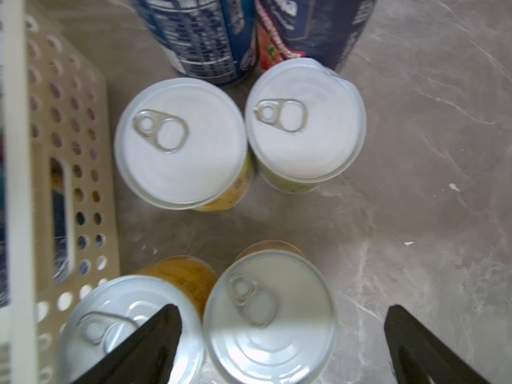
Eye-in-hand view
[request] With the gripper opened to 4 inches, will the white lid near <180, 180> fit between the fingers? True or false?
[reply] True
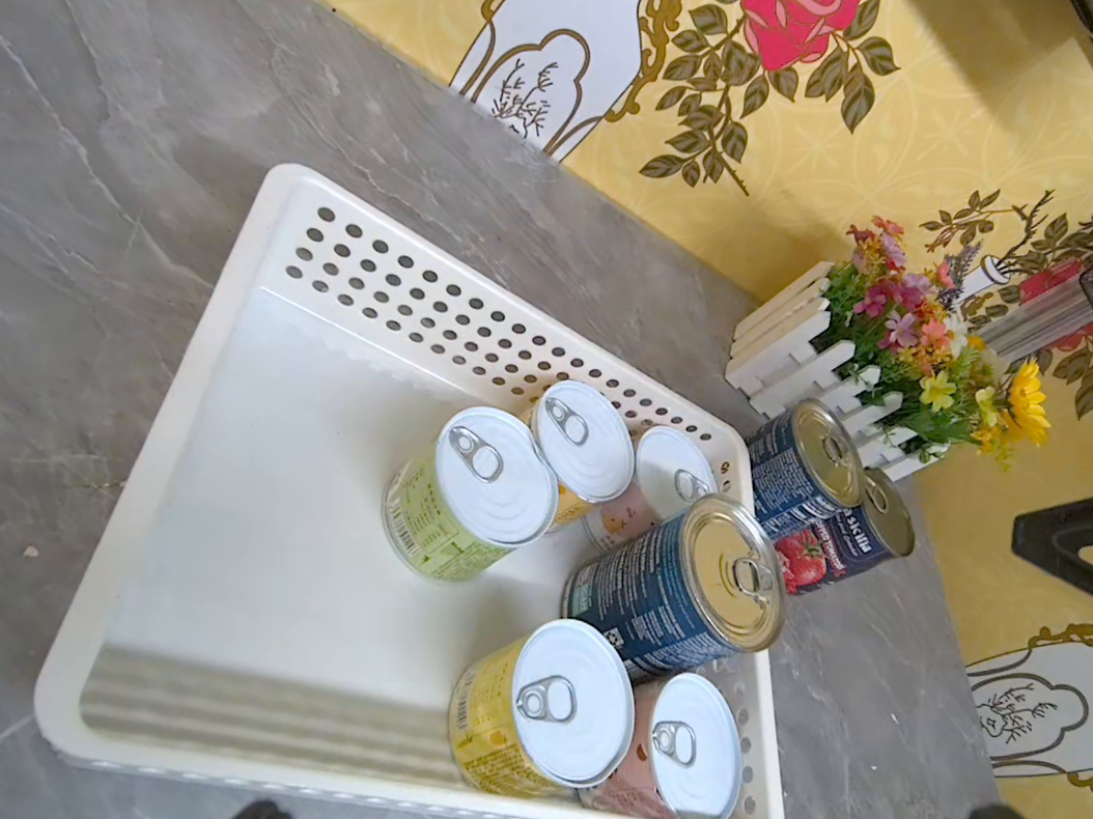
[request] With the gripper opened to 2 inches, will the yellow can near <539, 712> fit between the fingers? True or false?
[reply] False
